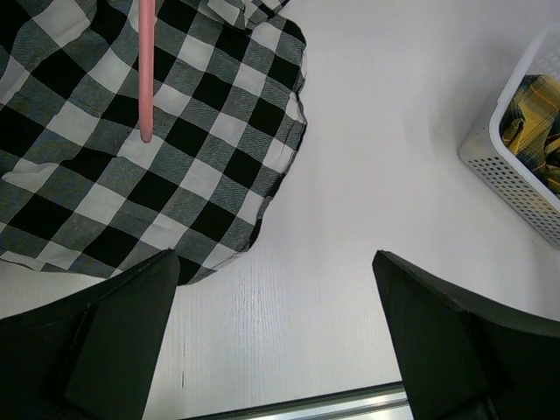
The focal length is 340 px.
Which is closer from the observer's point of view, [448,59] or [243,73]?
[243,73]

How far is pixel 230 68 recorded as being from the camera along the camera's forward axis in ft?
1.500

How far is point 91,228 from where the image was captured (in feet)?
1.227

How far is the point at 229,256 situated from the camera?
0.426 metres

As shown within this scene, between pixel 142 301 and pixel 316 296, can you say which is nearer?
pixel 142 301

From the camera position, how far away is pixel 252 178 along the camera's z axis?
44.5 cm

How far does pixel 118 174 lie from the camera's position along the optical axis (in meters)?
0.381

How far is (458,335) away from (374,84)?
0.512m

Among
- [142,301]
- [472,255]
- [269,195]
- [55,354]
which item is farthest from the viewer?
[472,255]

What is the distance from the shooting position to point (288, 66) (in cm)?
48.1

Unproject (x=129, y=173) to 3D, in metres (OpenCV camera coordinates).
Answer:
(-0.173, -0.045, 0.386)

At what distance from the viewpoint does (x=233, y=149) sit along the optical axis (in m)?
0.439

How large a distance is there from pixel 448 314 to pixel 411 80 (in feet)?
1.800

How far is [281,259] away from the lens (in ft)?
1.464

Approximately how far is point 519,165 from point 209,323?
17.82 inches

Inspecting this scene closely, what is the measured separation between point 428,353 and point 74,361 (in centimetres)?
9.1

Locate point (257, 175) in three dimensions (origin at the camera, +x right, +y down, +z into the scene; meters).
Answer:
(-0.031, -0.050, 0.449)
